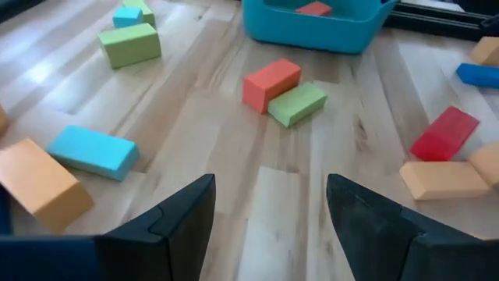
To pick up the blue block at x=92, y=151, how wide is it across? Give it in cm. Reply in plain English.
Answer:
The span of the blue block at x=92, y=151 from edge to edge is 3.3 cm.
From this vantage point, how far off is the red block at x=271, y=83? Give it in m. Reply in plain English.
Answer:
Relative to the camera, the red block at x=271, y=83 sits at a depth of 0.249 m.
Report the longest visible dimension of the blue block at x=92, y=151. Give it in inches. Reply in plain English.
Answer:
In the real world, the longest dimension of the blue block at x=92, y=151 is about 2.5 in.
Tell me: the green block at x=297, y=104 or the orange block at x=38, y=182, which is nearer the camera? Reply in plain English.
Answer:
Measured from the camera, the closer of the green block at x=297, y=104 and the orange block at x=38, y=182 is the orange block.
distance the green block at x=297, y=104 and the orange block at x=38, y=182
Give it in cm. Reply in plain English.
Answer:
The distance of the green block at x=297, y=104 from the orange block at x=38, y=182 is about 21.4 cm.
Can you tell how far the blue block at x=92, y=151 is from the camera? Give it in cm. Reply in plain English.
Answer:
The blue block at x=92, y=151 is at a depth of 19.4 cm.
